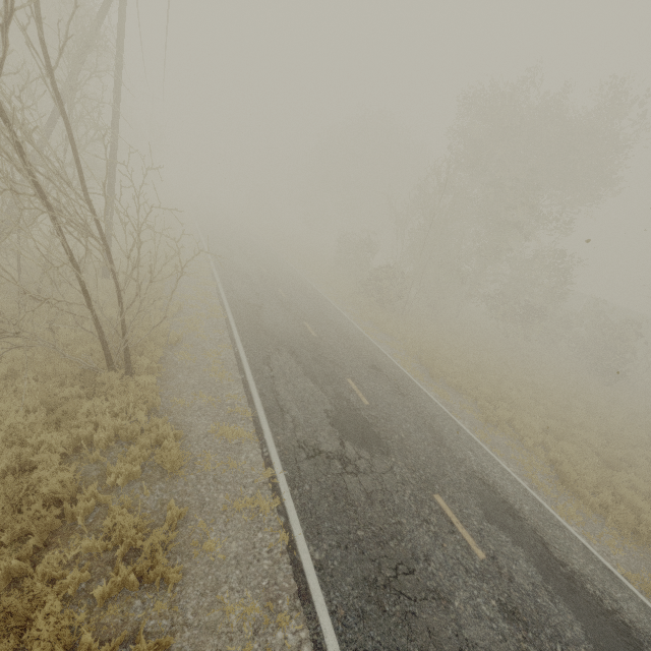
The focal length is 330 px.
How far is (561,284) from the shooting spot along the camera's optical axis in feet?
79.1

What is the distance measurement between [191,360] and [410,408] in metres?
7.56

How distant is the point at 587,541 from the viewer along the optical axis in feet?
27.3

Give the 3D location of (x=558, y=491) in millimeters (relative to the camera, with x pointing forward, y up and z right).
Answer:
(10008, -5113, 7177)

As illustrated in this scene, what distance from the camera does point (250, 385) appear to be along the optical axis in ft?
32.6

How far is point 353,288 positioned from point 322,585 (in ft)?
74.7

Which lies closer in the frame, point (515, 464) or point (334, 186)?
point (515, 464)

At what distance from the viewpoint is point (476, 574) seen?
6219 mm

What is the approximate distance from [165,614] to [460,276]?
23.1 metres

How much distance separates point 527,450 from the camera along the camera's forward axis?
1178 cm

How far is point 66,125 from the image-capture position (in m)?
6.14

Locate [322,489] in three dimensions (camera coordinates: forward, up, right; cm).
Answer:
(705, -356, -6)

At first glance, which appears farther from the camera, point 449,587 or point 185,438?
point 185,438

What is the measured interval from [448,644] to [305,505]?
3.06 meters

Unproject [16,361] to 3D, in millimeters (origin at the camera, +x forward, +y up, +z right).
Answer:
(7473, -829, -7087)

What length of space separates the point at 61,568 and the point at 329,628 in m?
3.97

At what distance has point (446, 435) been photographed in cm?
1052

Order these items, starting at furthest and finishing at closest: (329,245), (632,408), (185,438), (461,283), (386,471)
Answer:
(329,245) > (461,283) > (632,408) > (386,471) > (185,438)

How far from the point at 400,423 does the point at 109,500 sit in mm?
7665

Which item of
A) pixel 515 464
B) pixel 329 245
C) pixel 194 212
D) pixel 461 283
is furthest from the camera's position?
pixel 329 245

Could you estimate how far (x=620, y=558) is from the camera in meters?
8.18

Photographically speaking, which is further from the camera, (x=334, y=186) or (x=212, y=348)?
(x=334, y=186)
